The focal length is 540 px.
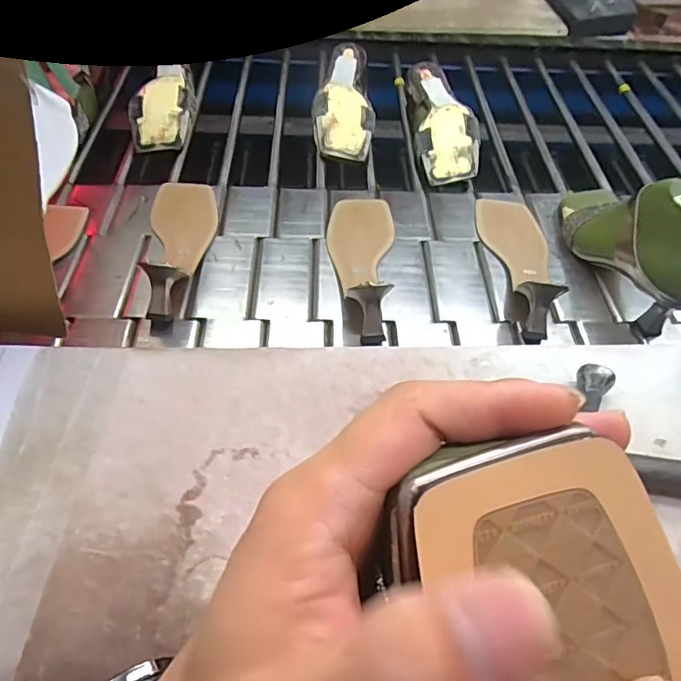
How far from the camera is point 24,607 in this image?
323 millimetres

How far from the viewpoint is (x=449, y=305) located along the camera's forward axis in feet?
1.863

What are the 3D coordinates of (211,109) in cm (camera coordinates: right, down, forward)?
(-20.1, -36.0, 83.6)

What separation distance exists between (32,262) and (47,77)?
0.352 m

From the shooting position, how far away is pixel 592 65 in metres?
0.991

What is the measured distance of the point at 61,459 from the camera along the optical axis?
0.381m

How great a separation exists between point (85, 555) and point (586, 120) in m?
0.881

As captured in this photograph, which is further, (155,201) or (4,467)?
(155,201)

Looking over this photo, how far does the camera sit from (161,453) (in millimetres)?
391

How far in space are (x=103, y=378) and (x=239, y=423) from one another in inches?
4.68

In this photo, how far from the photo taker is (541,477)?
14.1 centimetres

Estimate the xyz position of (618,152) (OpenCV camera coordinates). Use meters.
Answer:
(0.421, -0.284, 0.812)

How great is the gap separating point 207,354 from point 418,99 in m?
0.534

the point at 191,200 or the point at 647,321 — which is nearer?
the point at 647,321

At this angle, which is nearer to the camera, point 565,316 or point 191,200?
point 565,316

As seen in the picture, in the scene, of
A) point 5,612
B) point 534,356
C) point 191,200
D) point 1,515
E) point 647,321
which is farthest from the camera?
point 191,200

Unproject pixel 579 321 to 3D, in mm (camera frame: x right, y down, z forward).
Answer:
(258, -20, 578)

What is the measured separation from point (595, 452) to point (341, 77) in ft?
2.489

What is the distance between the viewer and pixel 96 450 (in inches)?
15.27

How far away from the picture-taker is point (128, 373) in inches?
17.08

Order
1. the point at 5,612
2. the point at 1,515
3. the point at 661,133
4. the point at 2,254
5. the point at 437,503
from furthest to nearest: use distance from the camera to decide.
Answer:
the point at 661,133, the point at 2,254, the point at 1,515, the point at 5,612, the point at 437,503

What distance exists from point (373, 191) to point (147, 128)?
1.027 feet

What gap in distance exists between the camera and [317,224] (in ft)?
2.104
